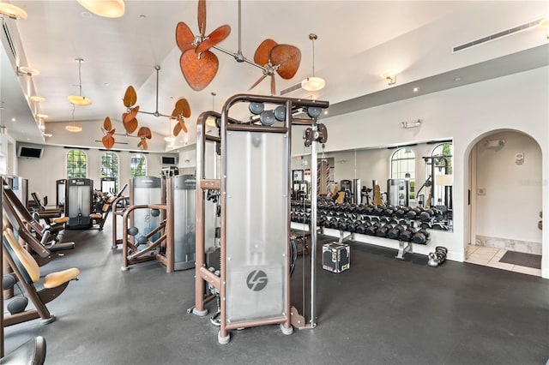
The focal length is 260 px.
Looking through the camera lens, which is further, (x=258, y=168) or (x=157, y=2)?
(x=157, y=2)

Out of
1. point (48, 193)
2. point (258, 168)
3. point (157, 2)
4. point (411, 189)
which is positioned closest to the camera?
point (258, 168)

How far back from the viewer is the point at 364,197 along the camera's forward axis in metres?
6.46

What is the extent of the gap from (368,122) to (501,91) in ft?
8.13

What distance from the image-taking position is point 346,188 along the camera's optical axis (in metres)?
6.86

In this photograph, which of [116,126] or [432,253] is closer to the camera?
[432,253]

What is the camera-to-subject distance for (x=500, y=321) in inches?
104

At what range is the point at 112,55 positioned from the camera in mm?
6473

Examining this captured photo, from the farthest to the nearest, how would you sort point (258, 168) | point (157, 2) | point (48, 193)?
point (48, 193) → point (157, 2) → point (258, 168)

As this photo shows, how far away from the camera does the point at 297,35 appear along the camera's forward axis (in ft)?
17.3

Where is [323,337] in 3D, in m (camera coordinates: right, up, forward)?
(0.45, -1.42, 2.37)

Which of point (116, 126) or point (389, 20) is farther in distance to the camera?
point (116, 126)

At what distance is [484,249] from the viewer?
537 centimetres

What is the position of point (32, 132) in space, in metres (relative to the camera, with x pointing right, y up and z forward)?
(-9.76, 2.02, 10.38)

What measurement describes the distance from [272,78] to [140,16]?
3.37 meters

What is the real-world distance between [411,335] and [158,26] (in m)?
6.59

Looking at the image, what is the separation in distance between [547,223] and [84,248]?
8523 mm

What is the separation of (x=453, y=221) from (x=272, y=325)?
416 cm

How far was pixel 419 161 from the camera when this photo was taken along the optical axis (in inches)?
215

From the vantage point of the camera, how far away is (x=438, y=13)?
170 inches

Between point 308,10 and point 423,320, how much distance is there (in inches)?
196

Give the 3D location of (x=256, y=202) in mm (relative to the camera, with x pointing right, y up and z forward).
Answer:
(-169, -184, 2355)

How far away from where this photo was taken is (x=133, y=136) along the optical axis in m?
14.7
